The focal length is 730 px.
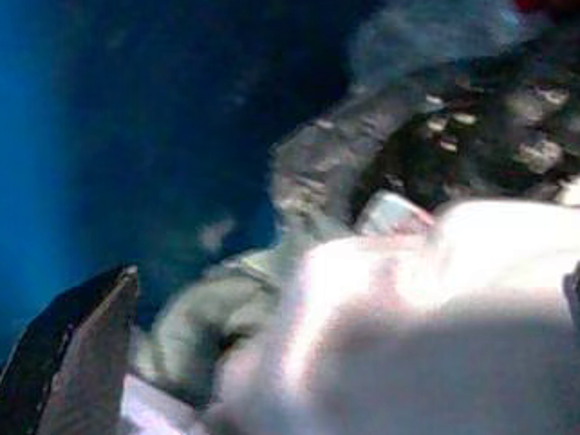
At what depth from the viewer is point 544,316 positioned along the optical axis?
0.115 m

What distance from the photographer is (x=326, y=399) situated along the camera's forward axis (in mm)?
122

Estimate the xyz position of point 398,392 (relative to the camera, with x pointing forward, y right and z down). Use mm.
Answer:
(118, 17, 28)

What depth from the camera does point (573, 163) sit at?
0.448ft

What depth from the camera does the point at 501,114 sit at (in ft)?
0.480

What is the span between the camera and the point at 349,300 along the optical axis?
4.99 inches

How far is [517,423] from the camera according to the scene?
4.30 inches

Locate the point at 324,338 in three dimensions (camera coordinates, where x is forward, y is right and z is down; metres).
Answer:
(0.125, 0.006, 0.020)

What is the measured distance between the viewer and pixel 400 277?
0.414 feet

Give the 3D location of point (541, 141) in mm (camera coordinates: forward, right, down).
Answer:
(140, 48, -15)

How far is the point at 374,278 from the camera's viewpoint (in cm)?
12.7

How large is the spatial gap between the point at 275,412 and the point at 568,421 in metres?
0.046

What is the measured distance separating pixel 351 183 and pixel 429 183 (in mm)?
23

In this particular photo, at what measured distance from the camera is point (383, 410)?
4.66 inches
